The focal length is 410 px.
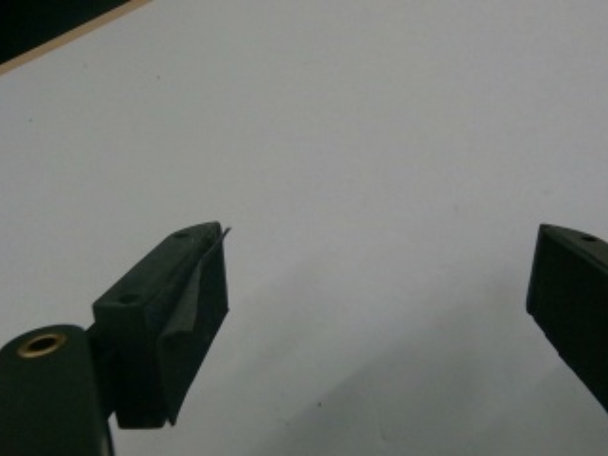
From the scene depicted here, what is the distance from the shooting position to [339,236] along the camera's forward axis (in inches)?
6.17

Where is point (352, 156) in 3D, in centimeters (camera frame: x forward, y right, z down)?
(18.1, 2.2, -3.1)

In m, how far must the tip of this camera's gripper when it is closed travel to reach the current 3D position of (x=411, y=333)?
0.032

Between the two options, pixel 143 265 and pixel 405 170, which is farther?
pixel 405 170

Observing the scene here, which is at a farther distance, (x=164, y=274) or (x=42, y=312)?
(x=42, y=312)

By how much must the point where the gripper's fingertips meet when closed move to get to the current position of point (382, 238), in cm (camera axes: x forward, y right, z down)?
(3.8, 1.1, -0.4)

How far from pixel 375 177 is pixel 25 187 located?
193 millimetres

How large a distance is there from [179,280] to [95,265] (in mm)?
124

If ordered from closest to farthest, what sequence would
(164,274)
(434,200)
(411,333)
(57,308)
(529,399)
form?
(164,274), (529,399), (411,333), (434,200), (57,308)

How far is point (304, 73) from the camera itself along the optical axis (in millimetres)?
233

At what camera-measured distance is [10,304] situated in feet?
0.601

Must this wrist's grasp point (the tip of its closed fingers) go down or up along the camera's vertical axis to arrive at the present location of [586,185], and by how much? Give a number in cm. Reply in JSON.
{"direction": "up", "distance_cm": 2.3}

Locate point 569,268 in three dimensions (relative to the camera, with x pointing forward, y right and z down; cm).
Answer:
(8.1, 5.5, 0.8)

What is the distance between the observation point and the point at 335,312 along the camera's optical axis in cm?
13.8

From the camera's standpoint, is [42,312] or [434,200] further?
[42,312]

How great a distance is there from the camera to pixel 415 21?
0.771ft

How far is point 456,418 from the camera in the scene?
108 mm

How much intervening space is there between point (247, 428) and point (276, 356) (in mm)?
23

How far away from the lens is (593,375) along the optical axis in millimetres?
74

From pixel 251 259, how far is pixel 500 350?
3.66 inches

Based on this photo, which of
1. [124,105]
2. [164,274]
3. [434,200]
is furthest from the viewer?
[124,105]

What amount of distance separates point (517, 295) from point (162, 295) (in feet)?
0.343

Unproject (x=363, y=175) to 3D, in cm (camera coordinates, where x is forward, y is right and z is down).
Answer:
(17.2, 2.5, -2.2)

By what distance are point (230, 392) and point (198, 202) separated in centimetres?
9.0

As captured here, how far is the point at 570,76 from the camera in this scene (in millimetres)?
174

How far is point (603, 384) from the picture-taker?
0.072 metres

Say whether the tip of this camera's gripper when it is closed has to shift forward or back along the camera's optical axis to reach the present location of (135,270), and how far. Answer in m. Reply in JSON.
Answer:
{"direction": "back", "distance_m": 0.033}
